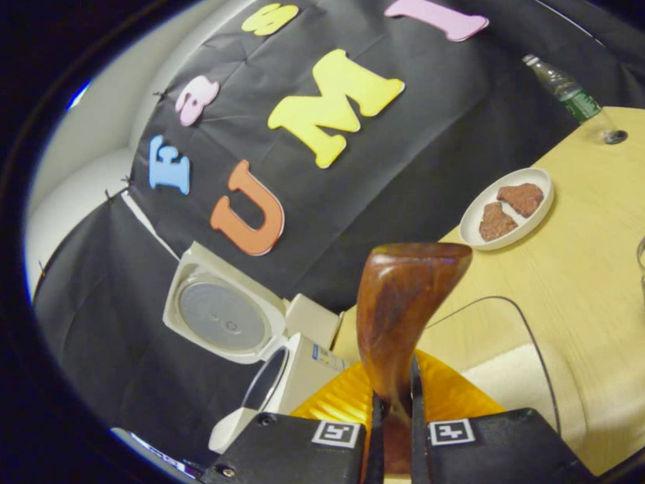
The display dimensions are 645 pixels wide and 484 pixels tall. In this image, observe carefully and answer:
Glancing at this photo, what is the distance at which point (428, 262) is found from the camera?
0.214 feet

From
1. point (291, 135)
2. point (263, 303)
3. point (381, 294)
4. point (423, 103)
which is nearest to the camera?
point (381, 294)

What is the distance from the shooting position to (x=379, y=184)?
0.633m

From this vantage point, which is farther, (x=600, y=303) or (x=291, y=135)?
(x=291, y=135)

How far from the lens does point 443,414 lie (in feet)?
0.209

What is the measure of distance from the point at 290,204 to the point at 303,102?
361 mm

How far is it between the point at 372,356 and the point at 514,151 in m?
0.637

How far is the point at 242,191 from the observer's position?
810 mm

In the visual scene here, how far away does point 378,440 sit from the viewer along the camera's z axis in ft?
0.187

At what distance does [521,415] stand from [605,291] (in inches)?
8.03

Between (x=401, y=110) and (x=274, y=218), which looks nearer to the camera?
(x=401, y=110)

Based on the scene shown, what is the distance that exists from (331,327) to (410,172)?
0.536 m

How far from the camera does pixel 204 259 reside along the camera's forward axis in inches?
15.28

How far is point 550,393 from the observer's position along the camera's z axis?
9.5 centimetres

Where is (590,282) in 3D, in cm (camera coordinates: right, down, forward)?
(25.6, 4.3, 13.2)

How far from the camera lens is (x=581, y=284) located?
143 mm

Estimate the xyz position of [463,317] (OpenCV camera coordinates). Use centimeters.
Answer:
(19.1, 12.1, 29.1)
